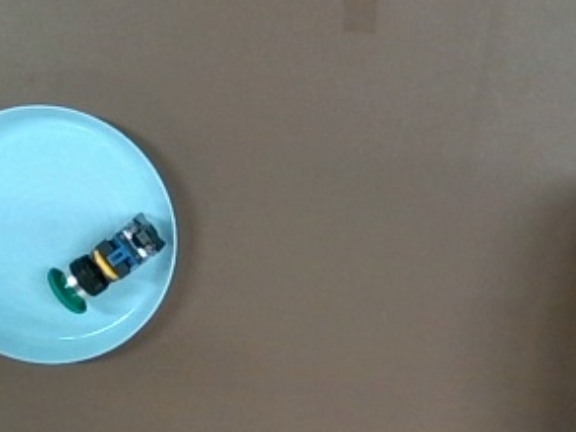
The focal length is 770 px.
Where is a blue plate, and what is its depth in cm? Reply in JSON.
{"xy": [36, 182], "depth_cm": 54.8}
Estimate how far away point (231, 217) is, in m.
0.557
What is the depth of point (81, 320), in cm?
56.1
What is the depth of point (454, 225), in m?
0.561
